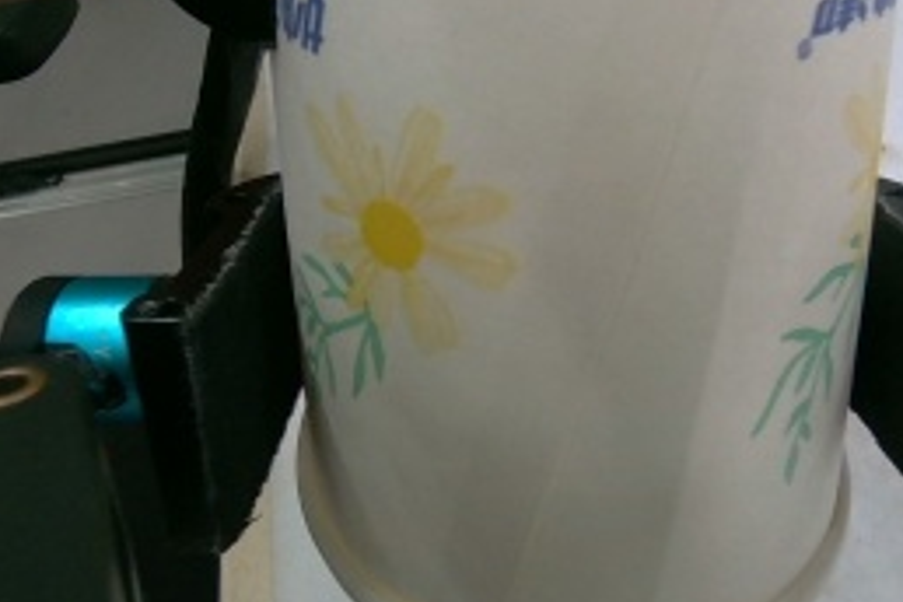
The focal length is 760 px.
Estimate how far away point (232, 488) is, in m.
0.086
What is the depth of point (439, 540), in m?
0.085
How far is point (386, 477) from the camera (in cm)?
8.6
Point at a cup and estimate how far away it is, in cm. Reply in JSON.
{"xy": [565, 225], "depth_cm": 7.0}
